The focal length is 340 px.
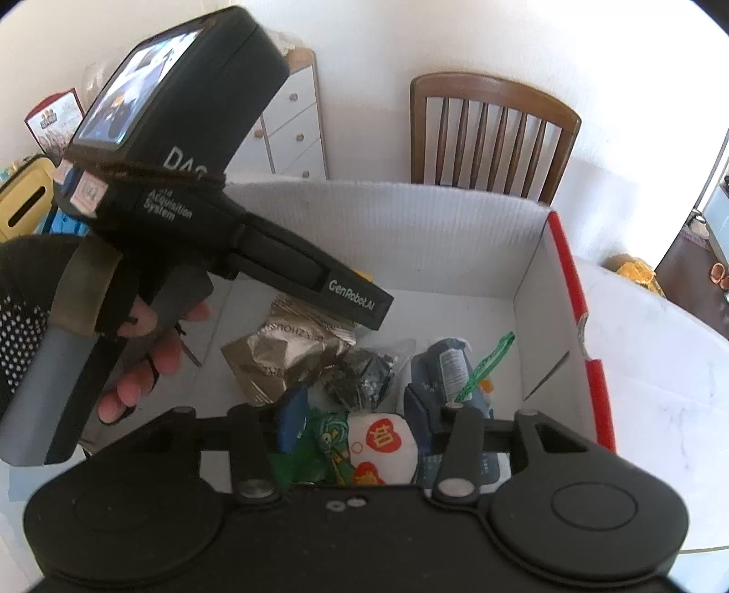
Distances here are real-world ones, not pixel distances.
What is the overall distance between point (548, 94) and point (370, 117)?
1.810ft

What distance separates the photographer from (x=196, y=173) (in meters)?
0.085

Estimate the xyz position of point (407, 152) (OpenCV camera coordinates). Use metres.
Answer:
(0.162, -0.510, 1.003)

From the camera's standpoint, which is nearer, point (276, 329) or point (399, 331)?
point (276, 329)

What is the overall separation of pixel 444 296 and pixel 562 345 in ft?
0.429

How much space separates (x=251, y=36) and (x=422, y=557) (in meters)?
0.127

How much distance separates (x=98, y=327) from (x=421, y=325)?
24.3 centimetres

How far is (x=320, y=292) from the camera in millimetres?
129

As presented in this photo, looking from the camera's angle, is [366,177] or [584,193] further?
[366,177]

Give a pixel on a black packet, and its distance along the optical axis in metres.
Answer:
(365, 373), 0.212 metres

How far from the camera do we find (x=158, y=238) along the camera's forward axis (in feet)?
0.290

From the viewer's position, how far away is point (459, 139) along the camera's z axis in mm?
836

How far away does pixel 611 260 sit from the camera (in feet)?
3.157

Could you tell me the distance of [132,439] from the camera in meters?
0.066

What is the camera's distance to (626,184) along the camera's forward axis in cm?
73.8

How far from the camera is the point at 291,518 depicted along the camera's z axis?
4.9 cm

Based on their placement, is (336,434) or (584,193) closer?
(336,434)

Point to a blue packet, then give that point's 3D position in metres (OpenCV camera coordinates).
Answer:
(437, 369), at (0.049, 0.036, 0.201)

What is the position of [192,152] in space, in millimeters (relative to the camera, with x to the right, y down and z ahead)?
(-46, -44, 80)
